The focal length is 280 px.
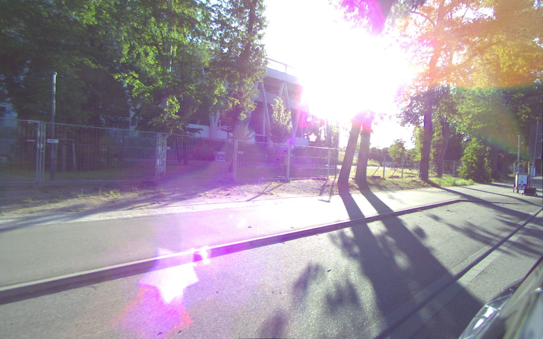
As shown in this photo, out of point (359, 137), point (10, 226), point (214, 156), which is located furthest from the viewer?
point (214, 156)

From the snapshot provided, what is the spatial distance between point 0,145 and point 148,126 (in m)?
29.2

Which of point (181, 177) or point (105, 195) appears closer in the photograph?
point (105, 195)

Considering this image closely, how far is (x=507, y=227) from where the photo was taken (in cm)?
713

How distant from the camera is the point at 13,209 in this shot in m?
5.76

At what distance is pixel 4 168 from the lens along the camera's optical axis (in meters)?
13.1

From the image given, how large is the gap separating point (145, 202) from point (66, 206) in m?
1.67

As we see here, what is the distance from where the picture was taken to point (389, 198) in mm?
10629

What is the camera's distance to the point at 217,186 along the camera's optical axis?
1120 cm

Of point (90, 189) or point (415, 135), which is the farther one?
point (415, 135)

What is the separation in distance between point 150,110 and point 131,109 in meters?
9.77

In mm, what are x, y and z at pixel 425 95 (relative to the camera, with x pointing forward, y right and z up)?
(18727, 10540, 4516)

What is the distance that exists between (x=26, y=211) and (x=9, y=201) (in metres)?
1.45

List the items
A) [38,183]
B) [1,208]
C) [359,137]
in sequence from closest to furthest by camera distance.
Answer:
[1,208], [38,183], [359,137]

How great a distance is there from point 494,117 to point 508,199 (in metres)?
18.8

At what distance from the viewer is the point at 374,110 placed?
14.7 m

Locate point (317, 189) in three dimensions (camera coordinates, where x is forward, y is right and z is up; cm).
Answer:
(1209, 212, -96)

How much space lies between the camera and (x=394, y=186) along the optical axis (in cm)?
1541

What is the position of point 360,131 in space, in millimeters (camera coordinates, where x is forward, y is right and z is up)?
(15726, 5185, 1862)

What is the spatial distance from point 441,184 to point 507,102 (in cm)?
1474

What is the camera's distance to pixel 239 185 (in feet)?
38.7

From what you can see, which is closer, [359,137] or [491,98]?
[359,137]

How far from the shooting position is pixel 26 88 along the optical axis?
729 inches
